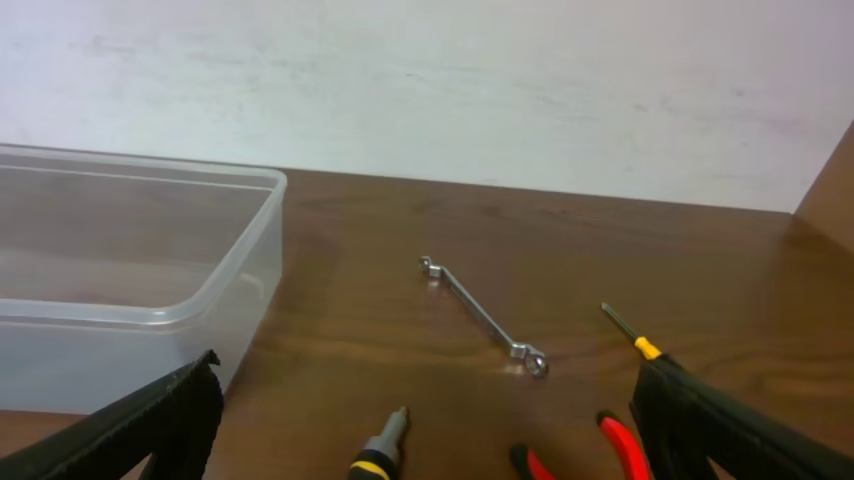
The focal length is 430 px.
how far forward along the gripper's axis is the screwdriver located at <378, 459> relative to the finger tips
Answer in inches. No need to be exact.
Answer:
The gripper's remaining advance to be level with the screwdriver located at <378, 459> is 4 in.
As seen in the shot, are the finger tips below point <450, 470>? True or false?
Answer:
False.
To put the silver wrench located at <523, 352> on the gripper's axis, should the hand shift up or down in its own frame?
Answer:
To aim directly at the silver wrench located at <523, 352>, the end effector must shift, in its own frame, down.
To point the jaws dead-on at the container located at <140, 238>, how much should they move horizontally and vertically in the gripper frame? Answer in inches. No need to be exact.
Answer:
To line the gripper up with the container located at <140, 238> in its own frame, it should move 10 in left and 3 in down.
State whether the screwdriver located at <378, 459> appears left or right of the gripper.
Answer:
To line up with the screwdriver located at <378, 459>, the gripper must shift left.
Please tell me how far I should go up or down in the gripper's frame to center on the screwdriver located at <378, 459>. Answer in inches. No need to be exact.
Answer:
For the arm to point straight at the screwdriver located at <378, 459>, its up/down shift in the gripper's own frame is 5 in down.
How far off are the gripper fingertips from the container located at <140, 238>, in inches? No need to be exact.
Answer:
The gap between the jaw tips and the container located at <140, 238> is about 15 in.
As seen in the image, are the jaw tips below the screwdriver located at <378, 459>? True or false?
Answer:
False.
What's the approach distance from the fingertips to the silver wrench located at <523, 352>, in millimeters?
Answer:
The gripper's remaining advance to be level with the silver wrench located at <523, 352> is 200 mm.
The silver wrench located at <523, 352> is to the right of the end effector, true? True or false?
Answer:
True.
